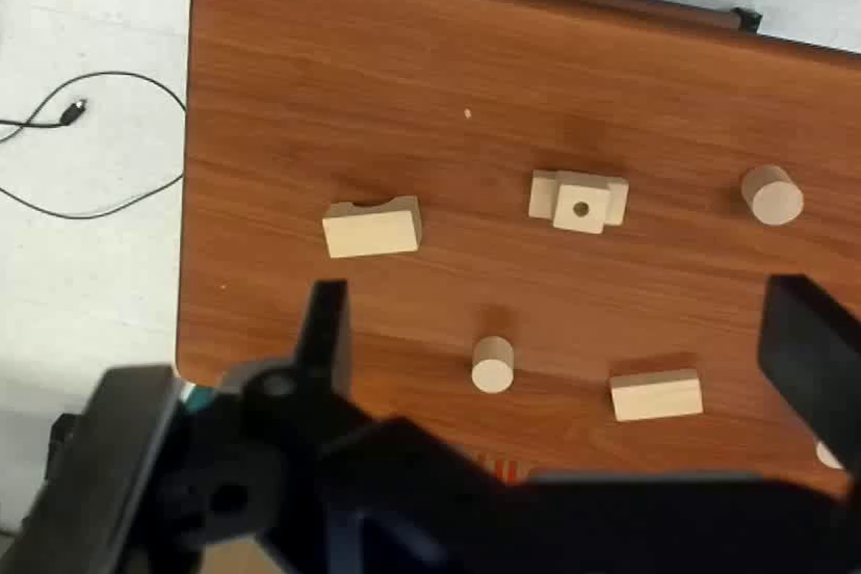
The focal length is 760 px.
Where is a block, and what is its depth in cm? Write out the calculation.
Location: (368, 231)
Opposite edges: (324, 233), (420, 222)
Span in pixels = √((420 − 324)² + (233 − 222)²) = 97 px
Physical span ≈ 6.6 cm
Depth = focal length × physical span / span in pixels = 760 × 6.6 / 97 = 51.7 cm
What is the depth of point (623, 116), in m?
0.486
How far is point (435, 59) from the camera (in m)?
0.490
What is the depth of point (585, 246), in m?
0.524
